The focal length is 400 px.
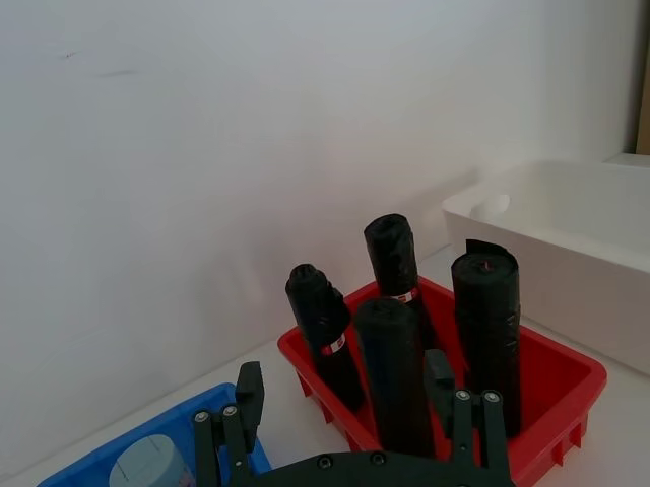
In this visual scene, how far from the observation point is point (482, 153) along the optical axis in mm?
622

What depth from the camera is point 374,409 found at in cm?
28.9

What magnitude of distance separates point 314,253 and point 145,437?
28.5cm

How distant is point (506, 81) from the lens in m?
0.602

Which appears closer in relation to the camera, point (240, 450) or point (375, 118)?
point (240, 450)

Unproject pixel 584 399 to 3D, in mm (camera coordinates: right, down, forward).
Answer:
(179, 112, 275)

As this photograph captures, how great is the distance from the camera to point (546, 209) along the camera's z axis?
22.59 inches

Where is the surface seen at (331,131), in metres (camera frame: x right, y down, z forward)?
(0.006, -0.131, 0.492)

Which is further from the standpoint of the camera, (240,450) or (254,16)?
(254,16)

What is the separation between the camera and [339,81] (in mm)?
479

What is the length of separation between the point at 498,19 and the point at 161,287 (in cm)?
57.4

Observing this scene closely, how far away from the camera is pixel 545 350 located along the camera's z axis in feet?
1.074

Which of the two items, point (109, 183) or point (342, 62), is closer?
point (109, 183)

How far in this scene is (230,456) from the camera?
144 mm

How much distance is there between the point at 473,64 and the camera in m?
0.564

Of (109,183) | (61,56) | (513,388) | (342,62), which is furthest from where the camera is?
(342,62)

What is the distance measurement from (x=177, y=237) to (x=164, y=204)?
0.131ft

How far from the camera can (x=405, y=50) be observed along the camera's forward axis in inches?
19.98

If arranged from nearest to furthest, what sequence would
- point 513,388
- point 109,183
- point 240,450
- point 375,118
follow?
1. point 240,450
2. point 513,388
3. point 109,183
4. point 375,118

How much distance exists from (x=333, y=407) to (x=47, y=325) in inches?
11.92

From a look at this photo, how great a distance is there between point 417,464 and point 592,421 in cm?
28.8

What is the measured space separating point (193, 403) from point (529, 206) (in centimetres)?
50.8

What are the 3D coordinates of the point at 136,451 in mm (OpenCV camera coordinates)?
(-147, 165, 306)
